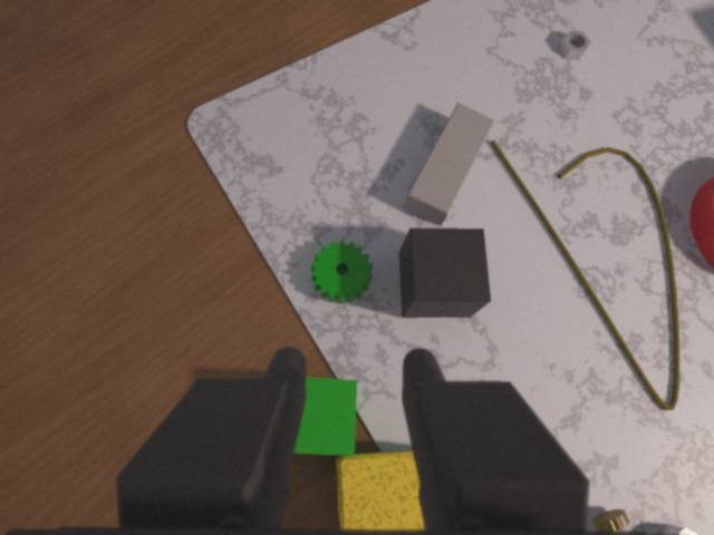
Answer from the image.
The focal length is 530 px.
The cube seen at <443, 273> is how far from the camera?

311 mm

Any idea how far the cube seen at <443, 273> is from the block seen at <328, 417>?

104 mm

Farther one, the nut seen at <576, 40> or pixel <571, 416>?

the nut seen at <576, 40>

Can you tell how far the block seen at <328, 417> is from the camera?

287 mm

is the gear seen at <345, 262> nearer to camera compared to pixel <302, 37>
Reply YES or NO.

YES

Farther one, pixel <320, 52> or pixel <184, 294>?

pixel <320, 52>

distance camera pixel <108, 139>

373 mm

